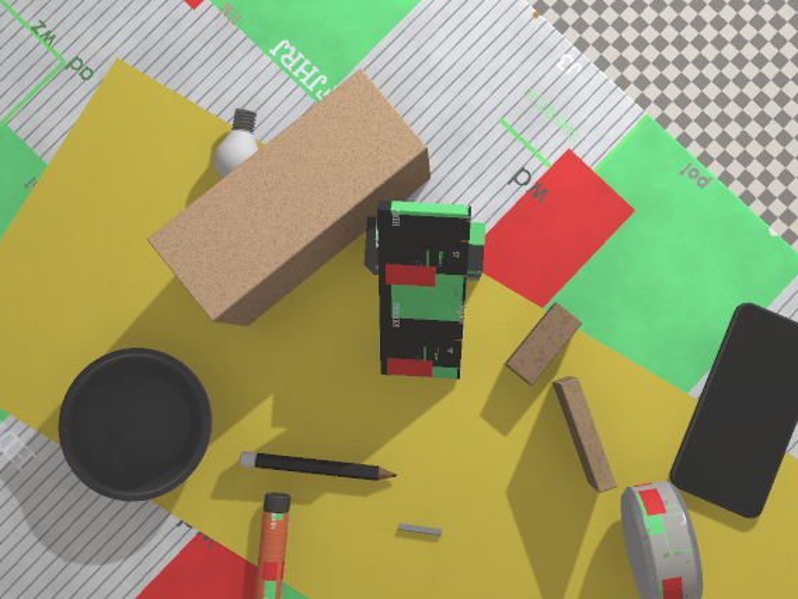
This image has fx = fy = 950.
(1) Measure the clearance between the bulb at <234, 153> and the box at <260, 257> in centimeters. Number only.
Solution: 1.4
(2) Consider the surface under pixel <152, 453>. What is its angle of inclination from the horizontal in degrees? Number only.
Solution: 0
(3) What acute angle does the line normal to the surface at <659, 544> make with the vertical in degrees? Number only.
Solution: 14
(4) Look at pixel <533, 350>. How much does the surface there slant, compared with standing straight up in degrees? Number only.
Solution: 90
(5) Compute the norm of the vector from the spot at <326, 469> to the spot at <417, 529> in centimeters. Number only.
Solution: 8.0
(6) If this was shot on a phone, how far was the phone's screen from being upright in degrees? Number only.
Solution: 86
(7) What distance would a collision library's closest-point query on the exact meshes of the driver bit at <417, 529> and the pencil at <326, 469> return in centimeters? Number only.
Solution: 3.4
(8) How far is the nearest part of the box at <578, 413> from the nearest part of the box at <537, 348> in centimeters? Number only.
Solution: 1.2
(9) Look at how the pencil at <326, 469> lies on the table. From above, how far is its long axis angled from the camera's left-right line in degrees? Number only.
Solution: 6
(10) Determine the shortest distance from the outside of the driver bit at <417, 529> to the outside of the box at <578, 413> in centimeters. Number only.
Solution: 11.2
